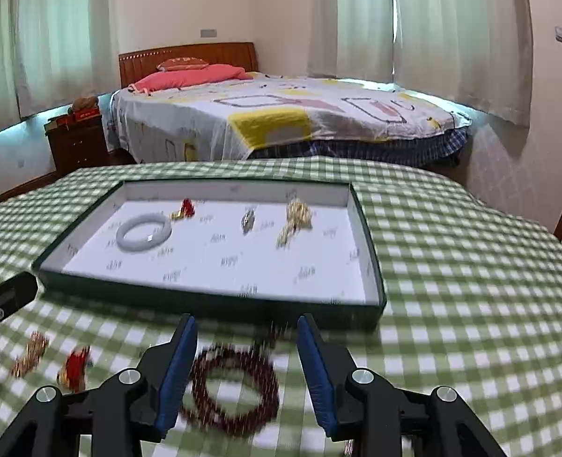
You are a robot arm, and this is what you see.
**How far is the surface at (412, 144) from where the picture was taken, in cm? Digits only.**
102.9

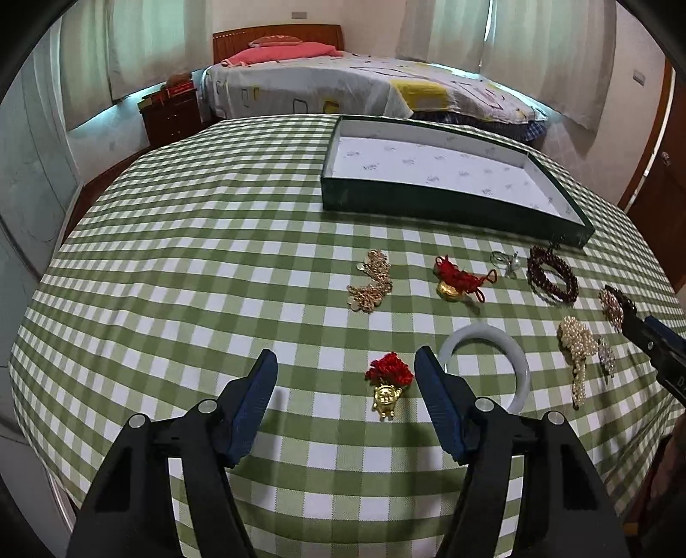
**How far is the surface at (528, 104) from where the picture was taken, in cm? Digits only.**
105.5

